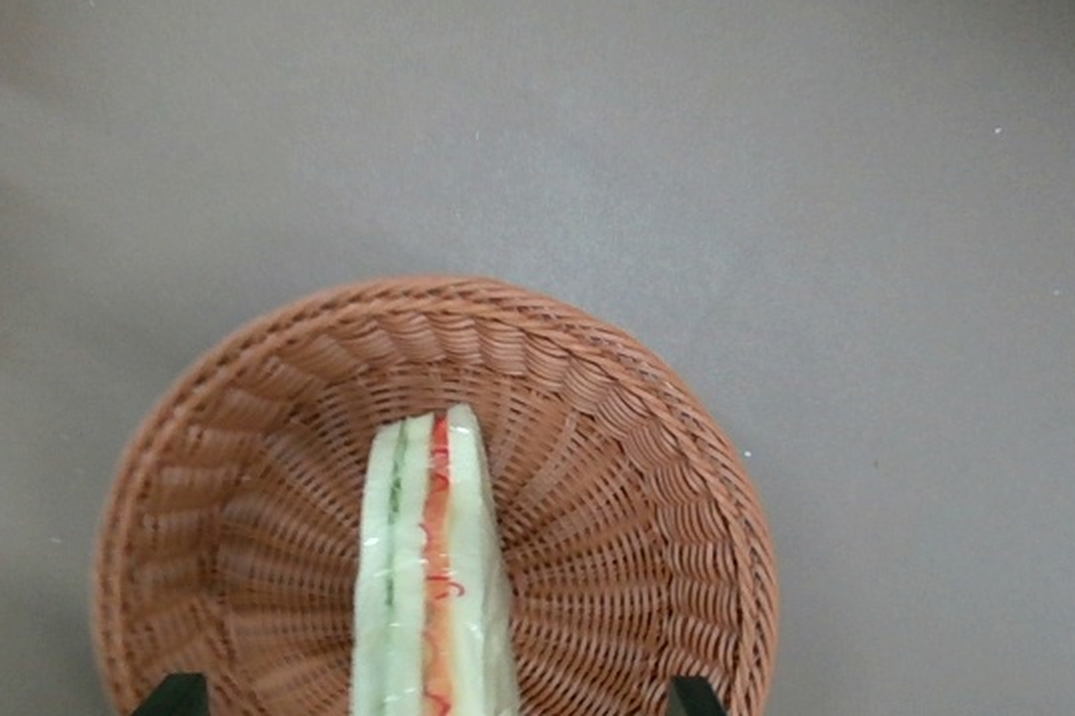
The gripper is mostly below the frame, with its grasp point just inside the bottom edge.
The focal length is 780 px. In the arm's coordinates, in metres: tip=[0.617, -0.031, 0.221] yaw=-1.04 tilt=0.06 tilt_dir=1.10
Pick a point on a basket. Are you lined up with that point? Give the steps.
Basket: at (655, 549)
Going straight down, the gripper lands at: (479, 530)
Error right in the image: about 0.080 m
Error up in the image: about -0.025 m
Image right, in the arm's axes = (cos(yaw), sin(yaw)) = (cos(-1.04), sin(-1.04)) = (0.506, -0.862)
Image up, in the arm's axes = (-sin(yaw), cos(yaw)) = (0.862, 0.506)
Move = error right * image right + error up * image up = 0.080 * (0.506, -0.862) + (-0.025) * (0.862, 0.506) = (0.019, -0.082) m
New position = tip + move = (0.617, -0.031) + (0.019, -0.082) = (0.636, -0.113) m
Length of the move = sqrt(0.019^2 + (-0.082)^2) = 0.084 m
Lined up (within 0.02 m)? 0.084 >= 0.02, so no
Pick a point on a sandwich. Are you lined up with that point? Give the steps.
Sandwich: at (433, 609)
Going straight down, the gripper lands at: (479, 530)
Error right in the image: about -0.016 m
Error up in the image: about -0.023 m
Image right, in the arm's axes = (cos(yaw), sin(yaw)) = (cos(-1.04), sin(-1.04)) = (0.506, -0.862)
Image up, in the arm's axes = (-sin(yaw), cos(yaw)) = (0.862, 0.506)
Move = error right * image right + error up * image up = -0.016 * (0.506, -0.862) + (-0.023) * (0.862, 0.506) = (-0.028, 0.002) m
New position = tip + move = (0.617, -0.031) + (-0.028, 0.002) = (0.589, -0.029) m
Length of the move = sqrt((-0.028)^2 + 0.002^2) = 0.028 m
Lined up (within 0.02 m)? 0.028 >= 0.02, so no
